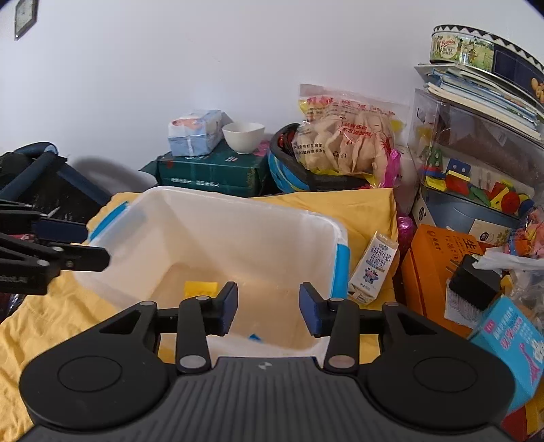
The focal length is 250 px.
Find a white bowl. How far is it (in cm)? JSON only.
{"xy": [243, 136], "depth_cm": 54.8}
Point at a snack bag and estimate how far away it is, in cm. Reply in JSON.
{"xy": [343, 139], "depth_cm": 46.5}
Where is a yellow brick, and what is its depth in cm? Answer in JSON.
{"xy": [201, 287], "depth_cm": 34.3}
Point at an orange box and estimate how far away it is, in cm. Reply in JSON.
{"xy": [439, 269], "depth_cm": 29.3}
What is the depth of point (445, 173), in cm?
37.8
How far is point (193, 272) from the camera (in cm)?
39.2
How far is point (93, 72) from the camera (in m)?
0.643
